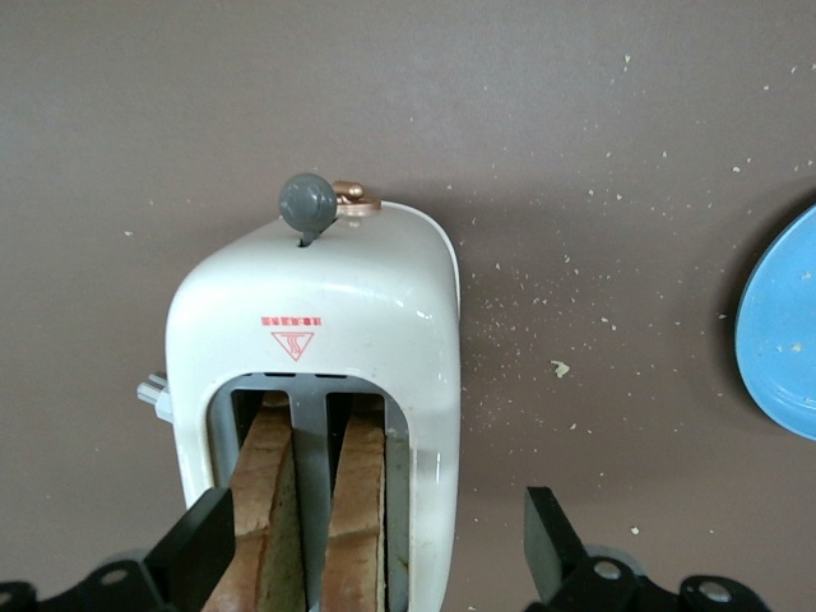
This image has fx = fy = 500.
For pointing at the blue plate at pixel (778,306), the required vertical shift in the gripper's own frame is up.
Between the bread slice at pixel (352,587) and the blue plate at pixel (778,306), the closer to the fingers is the bread slice.
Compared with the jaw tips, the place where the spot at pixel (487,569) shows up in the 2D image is lower.
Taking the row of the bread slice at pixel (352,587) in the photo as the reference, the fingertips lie above it.
